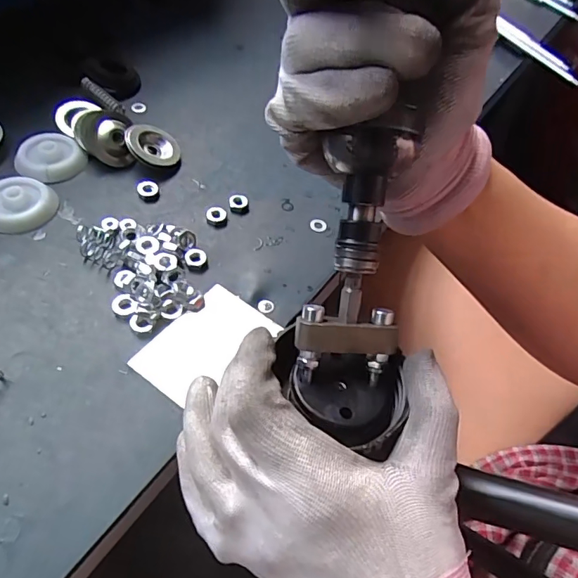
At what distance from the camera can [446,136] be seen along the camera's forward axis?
8.02 inches

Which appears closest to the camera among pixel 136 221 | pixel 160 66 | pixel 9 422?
pixel 9 422

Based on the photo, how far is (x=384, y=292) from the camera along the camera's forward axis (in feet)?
1.33

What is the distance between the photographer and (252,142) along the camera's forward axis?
0.39 m

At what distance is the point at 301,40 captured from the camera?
16.8 centimetres

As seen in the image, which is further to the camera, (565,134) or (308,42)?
(565,134)

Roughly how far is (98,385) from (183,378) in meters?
0.04

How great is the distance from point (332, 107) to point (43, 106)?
0.36m

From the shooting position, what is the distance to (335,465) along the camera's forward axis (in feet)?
0.58

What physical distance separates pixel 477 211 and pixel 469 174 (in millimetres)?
20

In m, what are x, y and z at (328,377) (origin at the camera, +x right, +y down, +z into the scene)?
(0.018, 0.041, 0.216)

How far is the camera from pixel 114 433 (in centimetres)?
23.8

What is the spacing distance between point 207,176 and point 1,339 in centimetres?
18.3

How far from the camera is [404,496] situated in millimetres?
179

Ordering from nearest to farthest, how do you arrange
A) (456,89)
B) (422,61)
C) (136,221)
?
(422,61)
(456,89)
(136,221)

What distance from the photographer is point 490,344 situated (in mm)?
398

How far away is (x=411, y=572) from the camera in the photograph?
0.17m

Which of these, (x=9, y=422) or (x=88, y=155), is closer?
(x=9, y=422)

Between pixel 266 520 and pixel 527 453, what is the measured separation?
0.868 feet

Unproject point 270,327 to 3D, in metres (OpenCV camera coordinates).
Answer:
(-0.011, 0.023, 0.283)

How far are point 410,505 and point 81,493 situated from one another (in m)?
0.15

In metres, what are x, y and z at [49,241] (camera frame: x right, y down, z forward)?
(-0.156, -0.031, 0.305)
